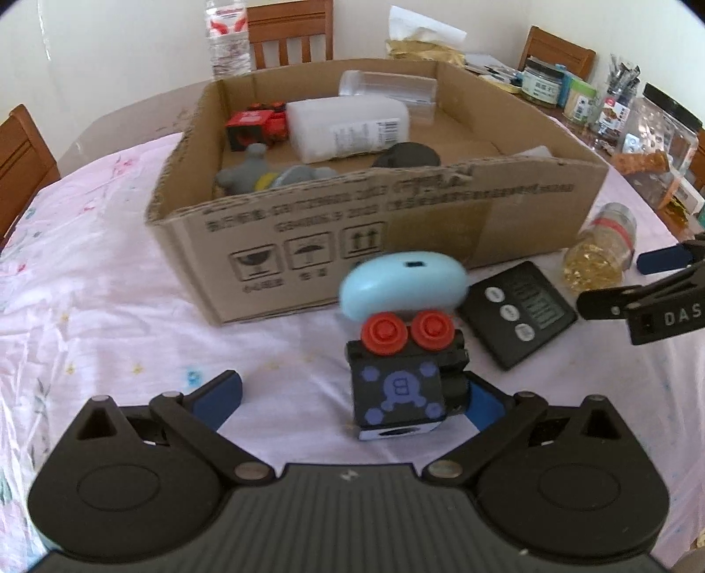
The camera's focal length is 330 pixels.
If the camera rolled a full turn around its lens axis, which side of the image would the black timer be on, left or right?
right
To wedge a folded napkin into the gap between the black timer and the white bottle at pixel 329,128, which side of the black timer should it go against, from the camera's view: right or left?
left
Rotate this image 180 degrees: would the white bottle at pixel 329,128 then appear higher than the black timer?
no
